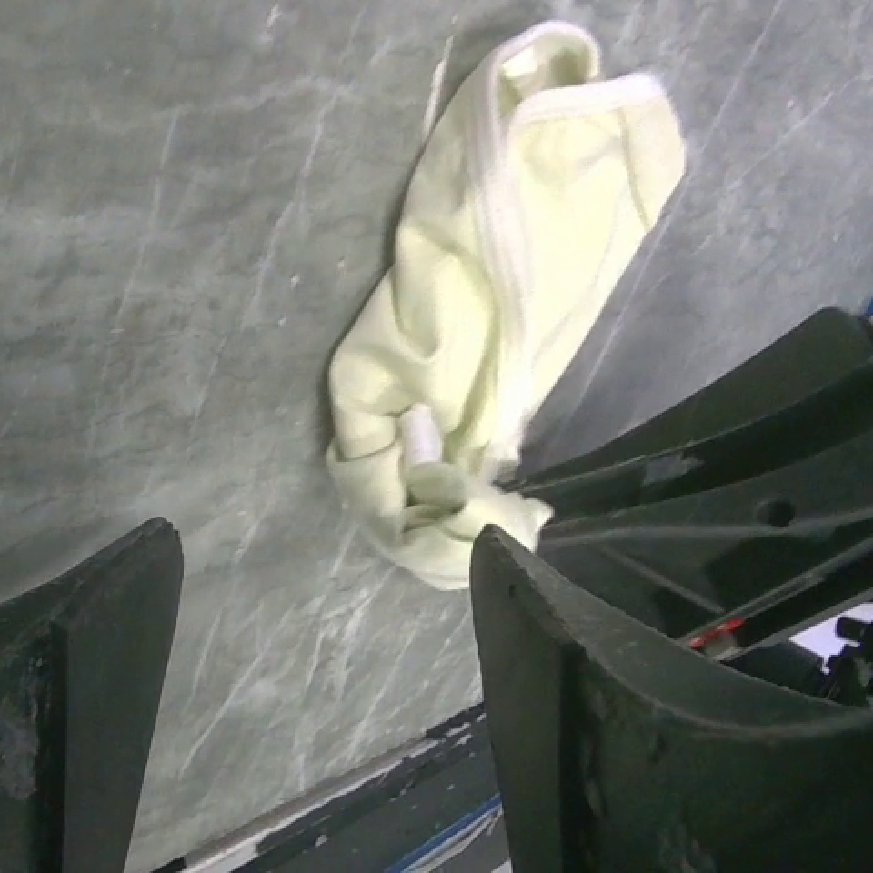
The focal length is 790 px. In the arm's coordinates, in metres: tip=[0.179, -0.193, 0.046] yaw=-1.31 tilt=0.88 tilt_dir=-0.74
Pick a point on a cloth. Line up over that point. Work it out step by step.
Cloth: at (551, 159)
Going straight down, the gripper lands at: (209, 468)
Offset right in the image ~ 0.096 m
Offset up in the image ~ 0.058 m
Image right, in the arm's axes = (cos(yaw), sin(yaw)) = (cos(-1.31), sin(-1.31)) = (0.258, -0.966)
Image up, in the arm's axes = (-sin(yaw), cos(yaw)) = (0.966, 0.258)
Move = offset right * image right + offset up * image up = 0.096 * (0.258, -0.966) + 0.058 * (0.966, 0.258) = (0.081, -0.078) m
Target = tip + move = (0.179, -0.193) + (0.081, -0.078) = (0.260, -0.271) m
Distance to move = sqrt(0.081**2 + (-0.078)**2) = 0.112 m
Lined up to begin with (within 0.02 m)? 0.112 >= 0.02, so no
